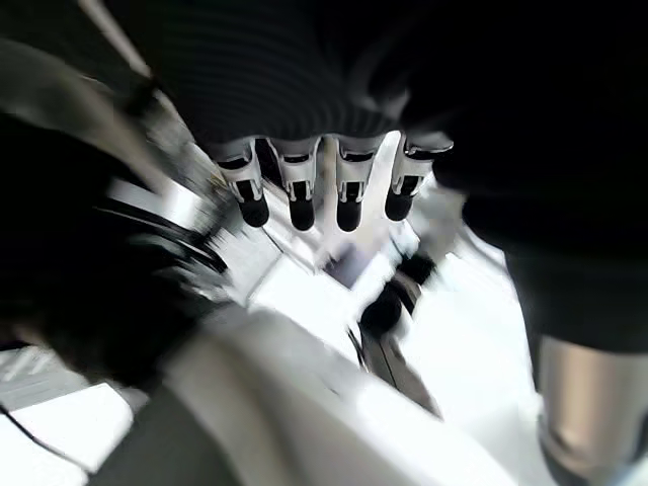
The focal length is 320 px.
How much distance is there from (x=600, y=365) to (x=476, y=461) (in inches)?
3.07

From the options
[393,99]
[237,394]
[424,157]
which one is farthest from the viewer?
[237,394]

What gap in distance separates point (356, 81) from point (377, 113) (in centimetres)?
1.5

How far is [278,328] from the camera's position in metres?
0.217

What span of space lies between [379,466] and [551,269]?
0.394 ft

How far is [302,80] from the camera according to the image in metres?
0.078

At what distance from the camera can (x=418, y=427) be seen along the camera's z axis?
0.172 meters

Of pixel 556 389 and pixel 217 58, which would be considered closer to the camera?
pixel 217 58

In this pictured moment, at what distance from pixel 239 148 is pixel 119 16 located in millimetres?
46

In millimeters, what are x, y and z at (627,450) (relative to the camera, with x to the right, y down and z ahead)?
(151, 96, 159)

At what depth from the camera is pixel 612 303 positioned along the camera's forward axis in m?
0.100

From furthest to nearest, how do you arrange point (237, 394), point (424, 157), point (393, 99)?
point (237, 394) → point (424, 157) → point (393, 99)

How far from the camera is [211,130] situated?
89mm

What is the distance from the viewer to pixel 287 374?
18.6cm

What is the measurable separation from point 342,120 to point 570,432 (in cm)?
19.3

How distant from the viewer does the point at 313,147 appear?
154 mm

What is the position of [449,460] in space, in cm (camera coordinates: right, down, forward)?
(5.9, 9.9, 15.9)

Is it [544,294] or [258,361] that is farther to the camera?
[258,361]

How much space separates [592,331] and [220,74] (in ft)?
0.471

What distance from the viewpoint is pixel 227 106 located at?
3.21 inches

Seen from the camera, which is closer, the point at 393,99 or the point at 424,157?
the point at 393,99

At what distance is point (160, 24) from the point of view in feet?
0.234

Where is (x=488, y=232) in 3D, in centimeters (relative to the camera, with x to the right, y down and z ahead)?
(5.0, -0.9, 10.2)
